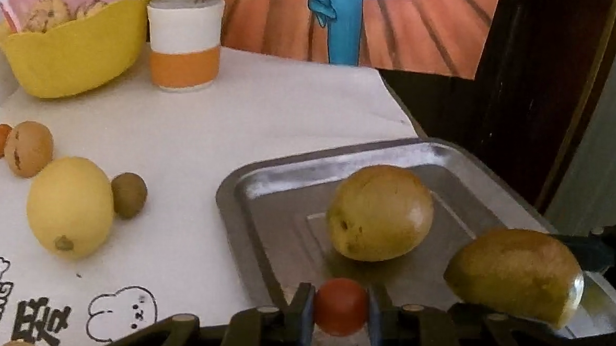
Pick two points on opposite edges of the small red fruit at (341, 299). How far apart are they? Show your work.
True size ≈ 2.3 cm
Endpoints: (341, 277), (341, 336)
Size in the image = 336 − 277 = 59 px
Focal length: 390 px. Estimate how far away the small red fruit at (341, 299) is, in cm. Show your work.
Distance from the camera = focal length × true size ÷ size in the image = 390 × 2.3 ÷ 59 = 15.2 cm
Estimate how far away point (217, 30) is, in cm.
36.2
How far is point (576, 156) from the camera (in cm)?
69.7
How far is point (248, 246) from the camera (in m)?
0.208
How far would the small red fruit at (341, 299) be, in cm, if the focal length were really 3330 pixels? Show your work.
Distance from the camera = focal length × true size ÷ size in the image = 3330 × 2.3 ÷ 59 = 129.8 cm
